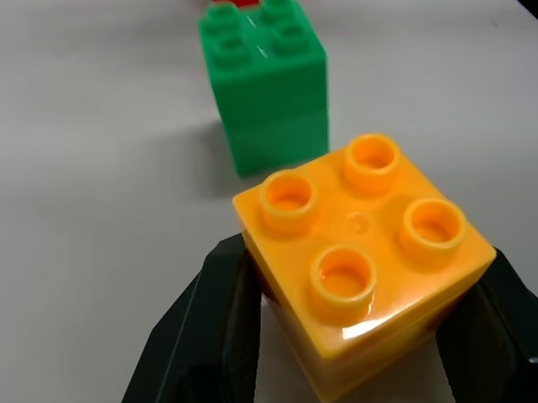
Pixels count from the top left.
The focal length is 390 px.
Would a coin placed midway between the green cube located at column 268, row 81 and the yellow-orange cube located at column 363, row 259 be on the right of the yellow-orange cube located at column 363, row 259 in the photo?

No

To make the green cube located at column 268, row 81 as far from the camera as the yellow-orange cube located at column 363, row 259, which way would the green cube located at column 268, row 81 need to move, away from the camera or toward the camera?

Toward the camera

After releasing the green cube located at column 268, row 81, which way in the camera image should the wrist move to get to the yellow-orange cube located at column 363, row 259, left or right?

Right

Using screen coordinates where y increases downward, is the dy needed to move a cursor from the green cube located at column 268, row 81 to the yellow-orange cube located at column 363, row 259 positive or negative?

Positive

